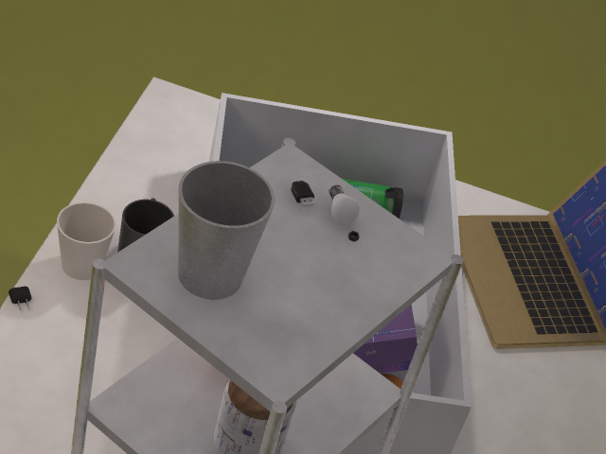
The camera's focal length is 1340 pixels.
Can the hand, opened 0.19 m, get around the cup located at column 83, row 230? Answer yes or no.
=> Yes.
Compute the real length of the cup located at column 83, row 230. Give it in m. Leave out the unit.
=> 0.12
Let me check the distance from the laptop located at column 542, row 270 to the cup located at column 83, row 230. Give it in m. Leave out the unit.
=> 0.79
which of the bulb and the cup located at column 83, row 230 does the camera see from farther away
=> cup
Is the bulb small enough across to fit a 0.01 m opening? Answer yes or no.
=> No.
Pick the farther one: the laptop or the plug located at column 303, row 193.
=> laptop
